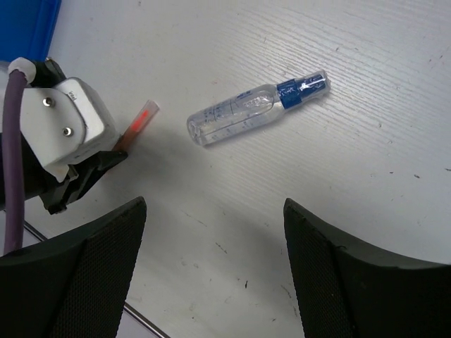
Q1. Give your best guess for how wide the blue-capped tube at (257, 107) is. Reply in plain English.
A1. The blue-capped tube at (257, 107) is approximately 3 cm in width.

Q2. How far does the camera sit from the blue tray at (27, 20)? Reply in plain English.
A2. From where the picture was taken, the blue tray at (27, 20) is about 32 cm away.

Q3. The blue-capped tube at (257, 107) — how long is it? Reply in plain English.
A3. Measured along its longest side, the blue-capped tube at (257, 107) is about 13 cm.

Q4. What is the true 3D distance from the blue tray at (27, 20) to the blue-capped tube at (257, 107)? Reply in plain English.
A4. The actual distance between the blue tray at (27, 20) and the blue-capped tube at (257, 107) is close to 30 cm.

